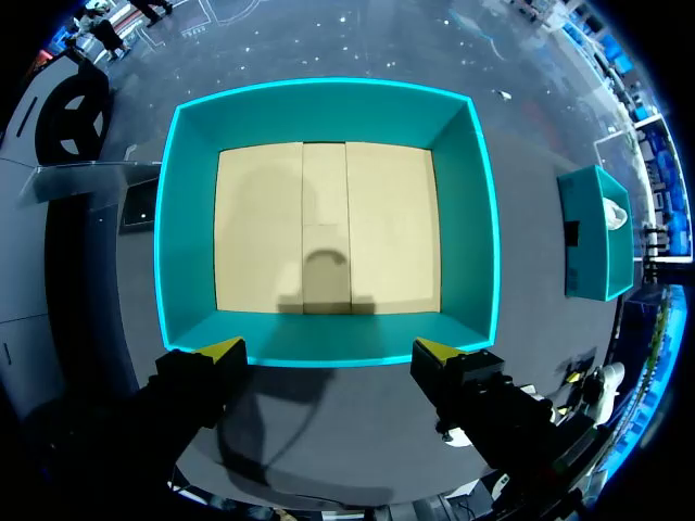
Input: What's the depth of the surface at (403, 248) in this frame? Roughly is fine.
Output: 34 centimeters
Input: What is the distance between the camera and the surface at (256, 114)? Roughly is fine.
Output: 24 centimeters
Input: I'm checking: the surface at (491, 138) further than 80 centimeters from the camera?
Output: no
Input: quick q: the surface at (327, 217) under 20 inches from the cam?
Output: yes
